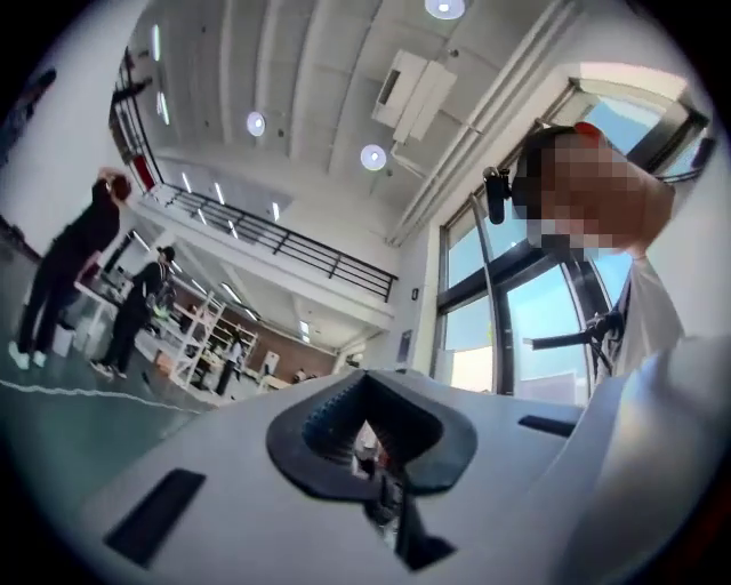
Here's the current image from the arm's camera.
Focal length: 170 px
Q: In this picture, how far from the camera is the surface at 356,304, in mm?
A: 3124 millimetres
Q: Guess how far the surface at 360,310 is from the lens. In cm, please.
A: 310.4 centimetres
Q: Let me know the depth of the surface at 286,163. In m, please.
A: 3.433 metres
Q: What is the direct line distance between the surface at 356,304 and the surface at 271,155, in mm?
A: 4130 millimetres
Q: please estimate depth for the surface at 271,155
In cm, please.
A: 329.7 centimetres
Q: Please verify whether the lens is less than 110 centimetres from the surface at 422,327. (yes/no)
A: no
